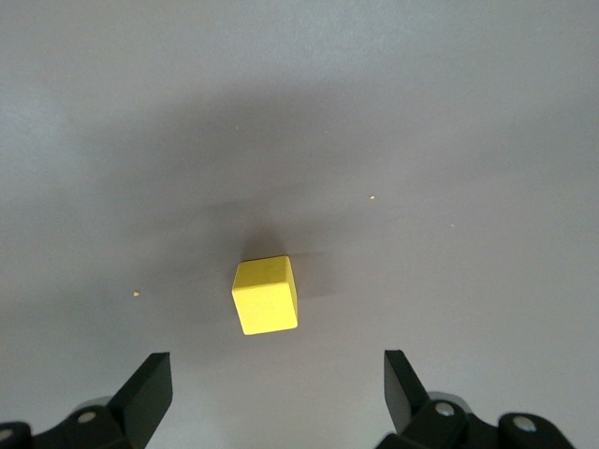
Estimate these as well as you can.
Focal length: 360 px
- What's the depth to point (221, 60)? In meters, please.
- about 0.278 meters
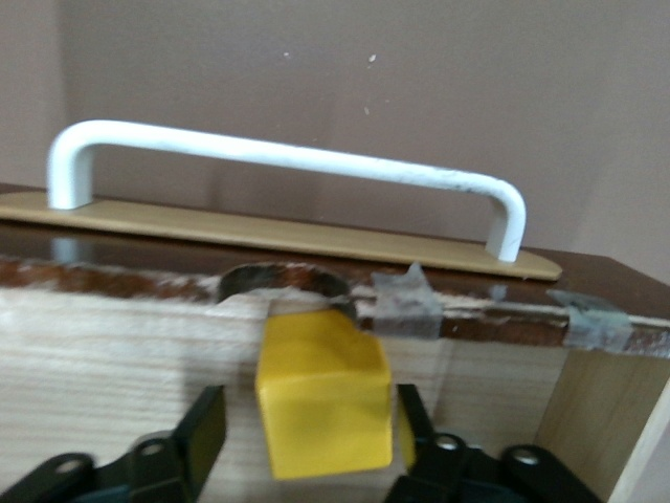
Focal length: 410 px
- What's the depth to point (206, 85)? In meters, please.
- about 0.257 meters
